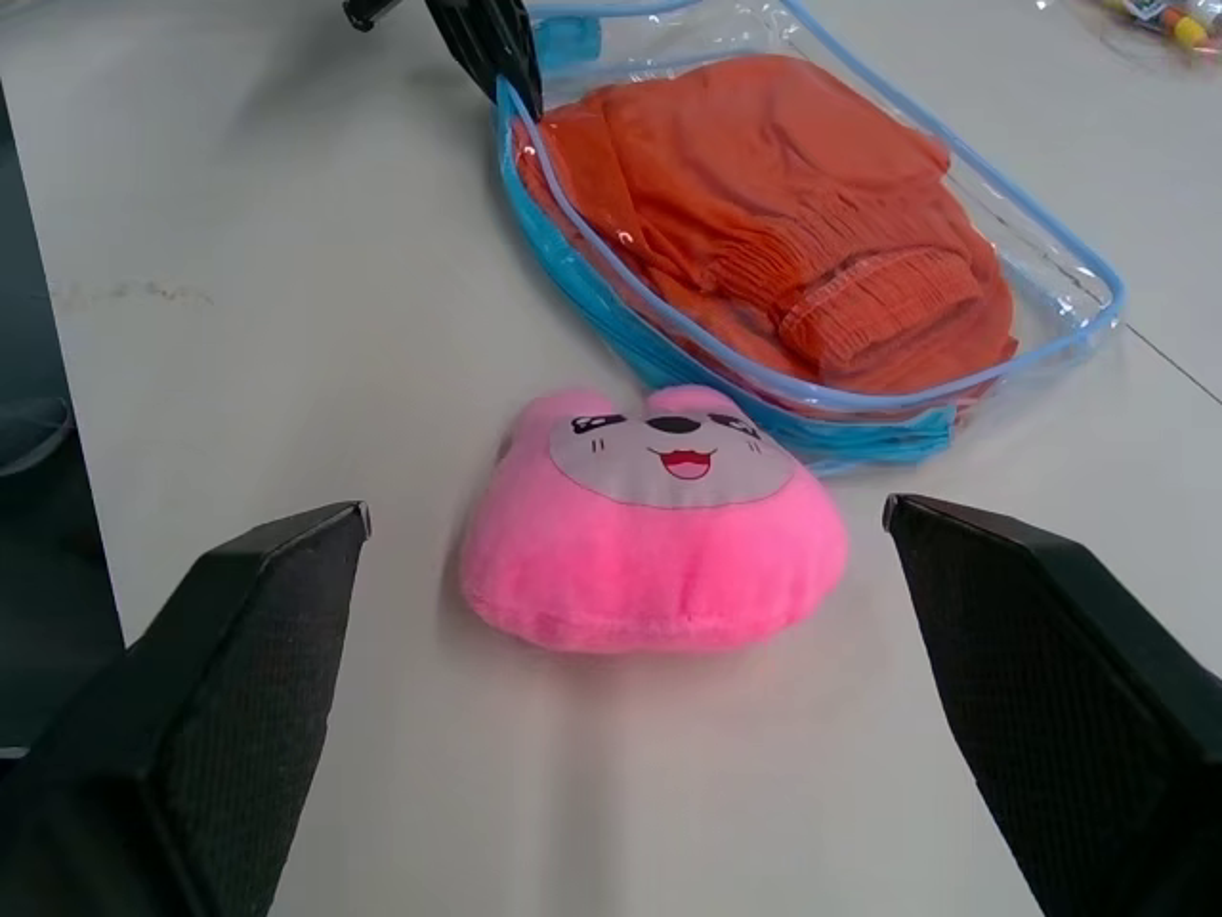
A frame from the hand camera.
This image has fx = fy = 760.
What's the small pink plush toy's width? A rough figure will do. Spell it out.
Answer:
nine centimetres
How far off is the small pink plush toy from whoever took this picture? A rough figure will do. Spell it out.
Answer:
seventeen centimetres
